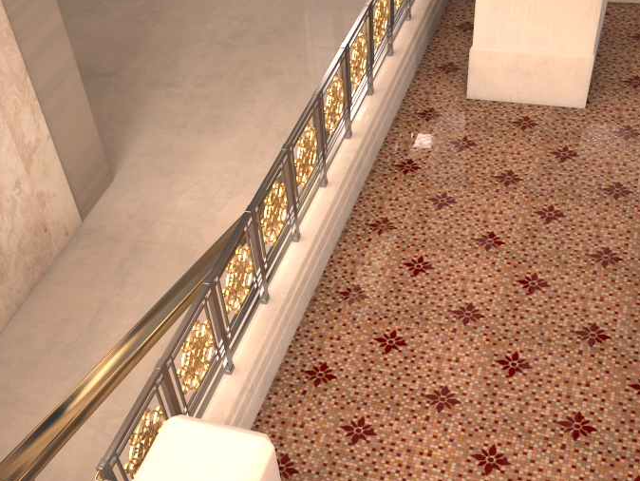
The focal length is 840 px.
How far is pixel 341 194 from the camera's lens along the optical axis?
4513mm

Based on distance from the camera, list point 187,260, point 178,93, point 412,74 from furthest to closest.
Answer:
point 178,93
point 187,260
point 412,74

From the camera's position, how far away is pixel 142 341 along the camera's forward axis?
10.8 feet

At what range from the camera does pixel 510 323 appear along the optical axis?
3.99 meters

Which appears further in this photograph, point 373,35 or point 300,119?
point 373,35

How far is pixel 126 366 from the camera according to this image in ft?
10.4

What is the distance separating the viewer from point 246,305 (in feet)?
11.9

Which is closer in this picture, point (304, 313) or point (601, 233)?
point (304, 313)

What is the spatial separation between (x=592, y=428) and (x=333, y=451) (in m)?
1.09

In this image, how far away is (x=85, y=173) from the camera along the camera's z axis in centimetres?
974

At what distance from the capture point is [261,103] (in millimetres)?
11368

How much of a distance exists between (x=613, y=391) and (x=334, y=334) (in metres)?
1.27

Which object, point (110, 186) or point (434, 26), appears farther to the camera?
point (110, 186)

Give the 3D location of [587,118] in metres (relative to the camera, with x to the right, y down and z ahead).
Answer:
(1.56, -0.69, 5.19)

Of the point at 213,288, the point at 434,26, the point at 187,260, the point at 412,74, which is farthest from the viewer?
the point at 187,260

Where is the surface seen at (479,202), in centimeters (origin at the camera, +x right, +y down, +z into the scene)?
(86, -19, 468)

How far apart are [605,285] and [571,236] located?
1.26ft

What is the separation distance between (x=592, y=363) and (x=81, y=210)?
7218mm

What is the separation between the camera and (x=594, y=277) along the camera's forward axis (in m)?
4.18

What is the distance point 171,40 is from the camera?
12.9 m

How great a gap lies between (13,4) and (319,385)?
6066mm

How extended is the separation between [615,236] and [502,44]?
1432 millimetres

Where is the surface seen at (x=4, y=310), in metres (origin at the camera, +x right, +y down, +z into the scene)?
(-3.28, 0.71, 8.50)
